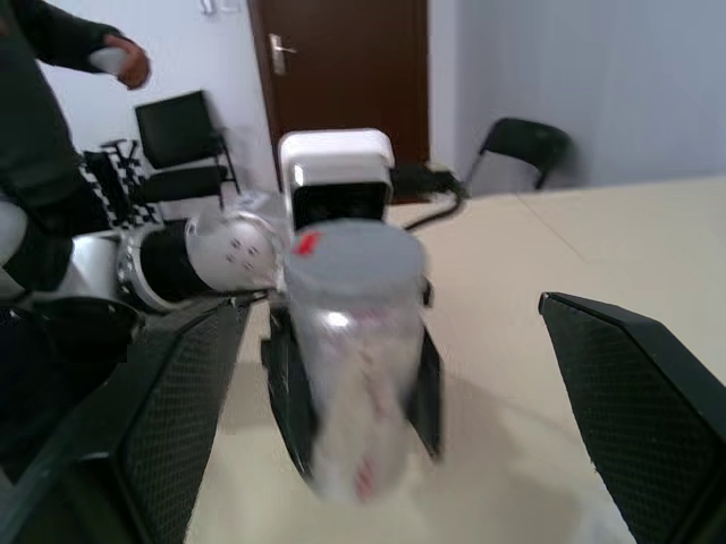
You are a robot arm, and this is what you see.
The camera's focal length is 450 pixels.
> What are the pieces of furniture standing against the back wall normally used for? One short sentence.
They are chairs, used for sitting on.
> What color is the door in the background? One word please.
Brown
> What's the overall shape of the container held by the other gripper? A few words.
Roughly cylindrical
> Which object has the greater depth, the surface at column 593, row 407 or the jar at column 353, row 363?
the jar at column 353, row 363
